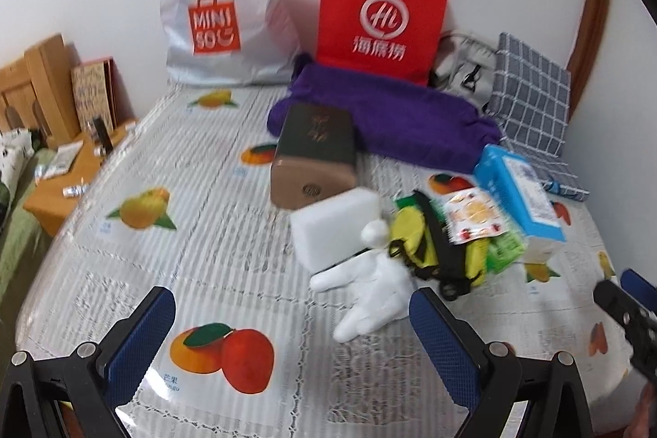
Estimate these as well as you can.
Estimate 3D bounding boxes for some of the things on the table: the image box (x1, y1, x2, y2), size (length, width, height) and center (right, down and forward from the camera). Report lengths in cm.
white foam block: [290, 187, 381, 273], [8.1, 4.4, 5.2], [0.8, 1.5, 24.8] cm

